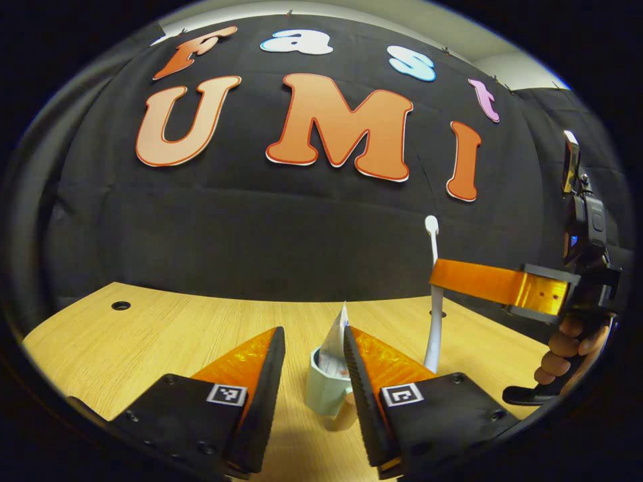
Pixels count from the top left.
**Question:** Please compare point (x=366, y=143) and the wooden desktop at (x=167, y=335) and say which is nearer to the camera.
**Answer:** The wooden desktop at (x=167, y=335), I think.

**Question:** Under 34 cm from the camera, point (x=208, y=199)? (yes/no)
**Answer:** no

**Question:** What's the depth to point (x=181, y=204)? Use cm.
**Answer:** That's 43.6 cm.

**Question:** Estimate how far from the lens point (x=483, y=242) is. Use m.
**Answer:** 0.650 m, roughly.

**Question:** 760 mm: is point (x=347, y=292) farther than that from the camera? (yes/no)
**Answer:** no

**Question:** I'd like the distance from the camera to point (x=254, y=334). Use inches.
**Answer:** About 15.2 in from the camera.

